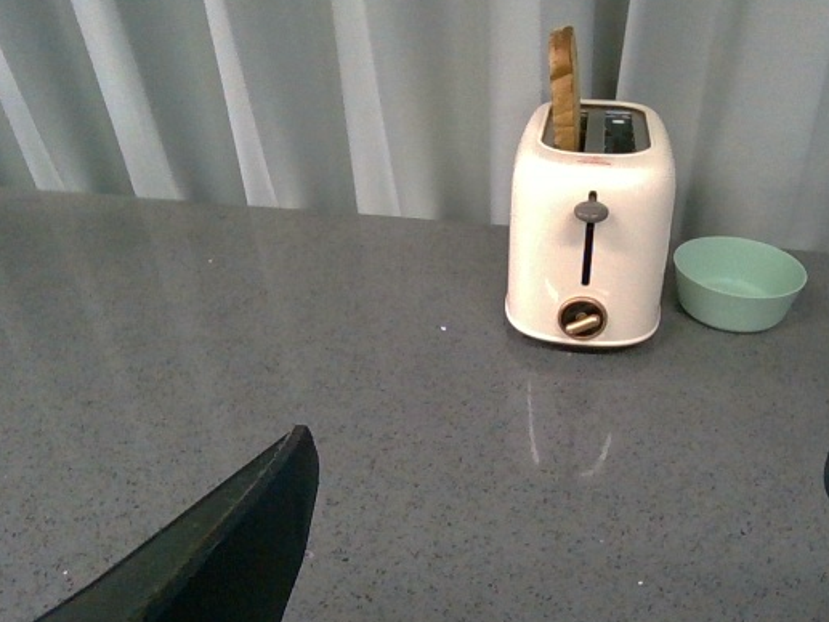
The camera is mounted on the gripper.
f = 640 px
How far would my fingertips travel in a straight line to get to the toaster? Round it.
37 centimeters
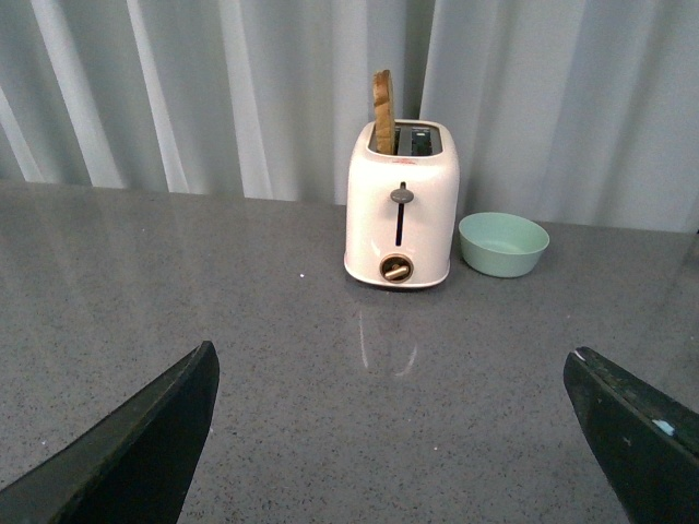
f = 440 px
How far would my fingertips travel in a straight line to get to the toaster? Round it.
36 centimeters
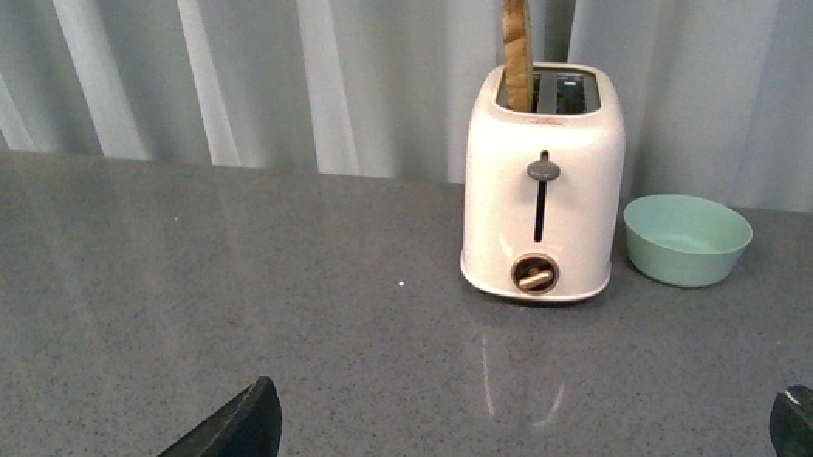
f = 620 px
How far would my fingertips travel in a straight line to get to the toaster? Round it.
37 centimeters
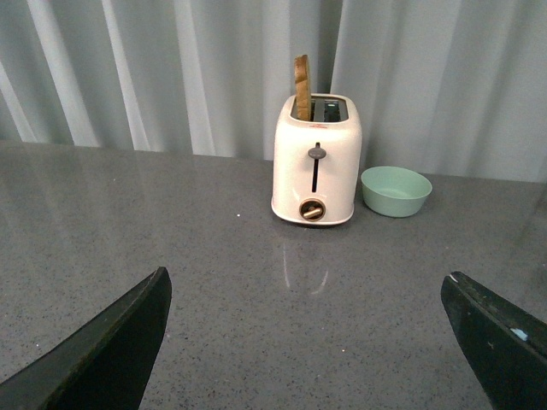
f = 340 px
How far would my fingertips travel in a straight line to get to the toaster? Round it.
37 centimeters
